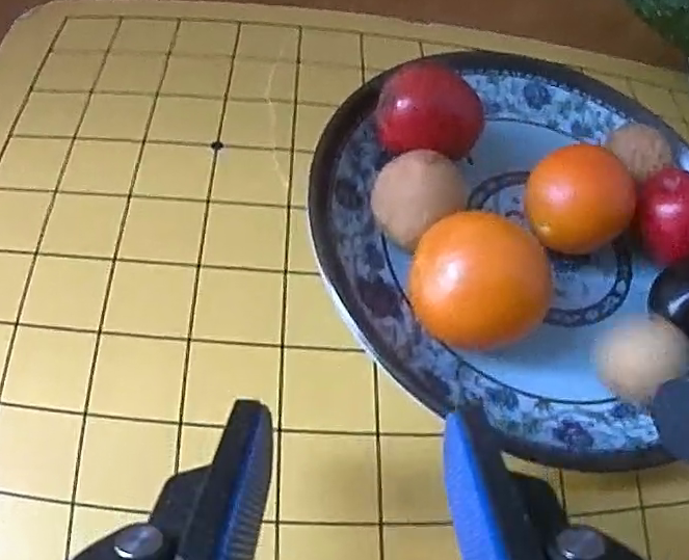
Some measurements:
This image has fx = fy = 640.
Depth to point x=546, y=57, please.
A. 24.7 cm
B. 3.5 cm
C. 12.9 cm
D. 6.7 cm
A. 24.7 cm
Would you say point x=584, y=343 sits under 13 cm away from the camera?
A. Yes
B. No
B. No
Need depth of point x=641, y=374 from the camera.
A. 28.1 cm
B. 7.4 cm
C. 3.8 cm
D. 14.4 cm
D. 14.4 cm
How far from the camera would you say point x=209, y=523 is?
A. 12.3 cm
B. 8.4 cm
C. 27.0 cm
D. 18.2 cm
B. 8.4 cm
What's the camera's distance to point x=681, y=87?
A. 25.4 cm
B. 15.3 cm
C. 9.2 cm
A. 25.4 cm
